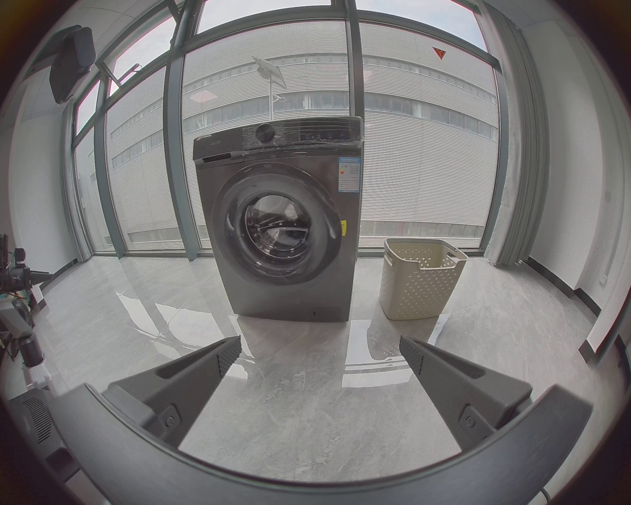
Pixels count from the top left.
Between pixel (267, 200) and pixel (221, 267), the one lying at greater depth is pixel (221, 267).
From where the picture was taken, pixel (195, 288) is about 102.9 cm away.
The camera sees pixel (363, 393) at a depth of 48.1 cm.
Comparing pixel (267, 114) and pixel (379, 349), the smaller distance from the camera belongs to pixel (379, 349).
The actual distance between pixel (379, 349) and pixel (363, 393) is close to 20.5 cm.
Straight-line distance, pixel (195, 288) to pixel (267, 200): 92.4 cm.
